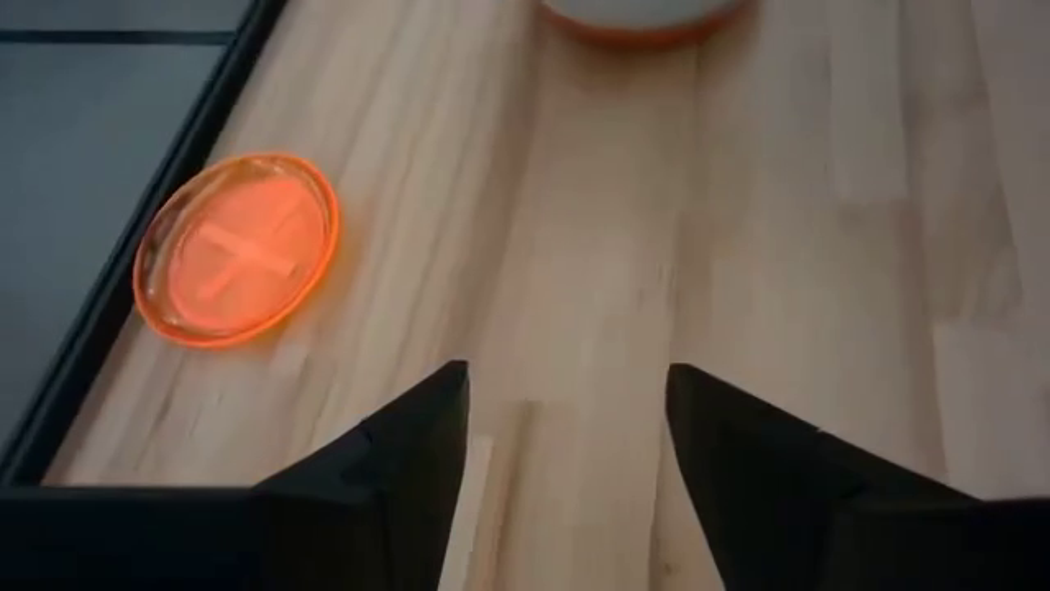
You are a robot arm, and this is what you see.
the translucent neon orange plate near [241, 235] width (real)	15.7 cm
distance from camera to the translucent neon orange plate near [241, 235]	39.7 cm
